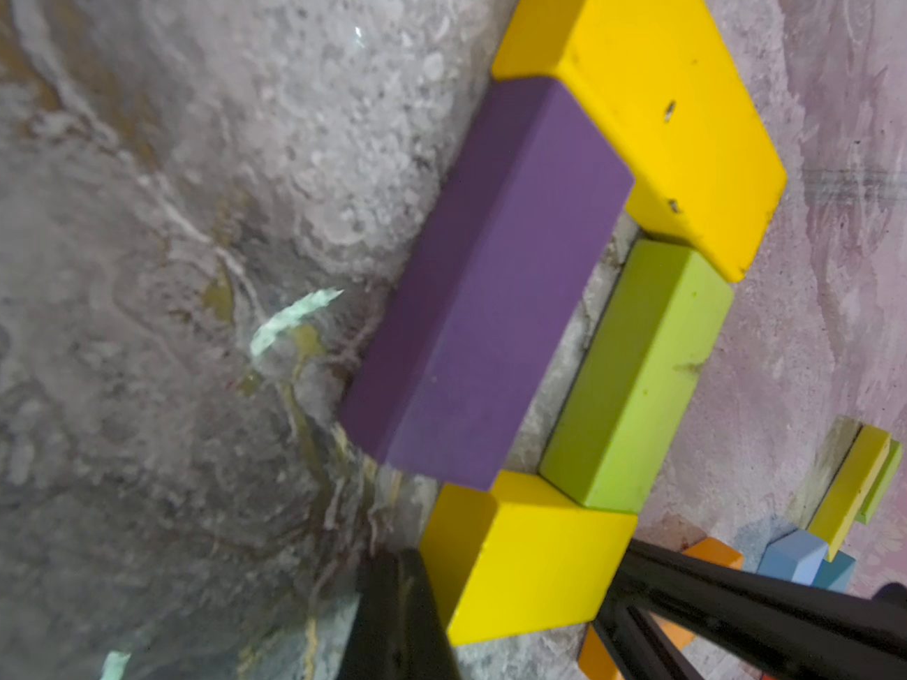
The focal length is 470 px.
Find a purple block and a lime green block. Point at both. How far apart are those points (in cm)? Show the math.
Purple block: pixel (517, 232), depth ~ 7.2 cm
Lime green block: pixel (670, 302), depth ~ 10.6 cm
Offset across the image ~ 4.4 cm
Depth offset = 10.6 - 7.2 = 3.4 cm
Straight-line distance = sqrt(offset across the image**2 + depth offset**2) = sqrt(4.4**2 + 3.4**2) = 5.6 cm
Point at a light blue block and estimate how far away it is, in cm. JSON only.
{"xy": [791, 558], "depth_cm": 26.4}
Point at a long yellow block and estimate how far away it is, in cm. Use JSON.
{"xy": [614, 28], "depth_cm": 7.2}
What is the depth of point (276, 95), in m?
0.06
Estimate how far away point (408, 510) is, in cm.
9.7
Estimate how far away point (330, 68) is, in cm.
6.5
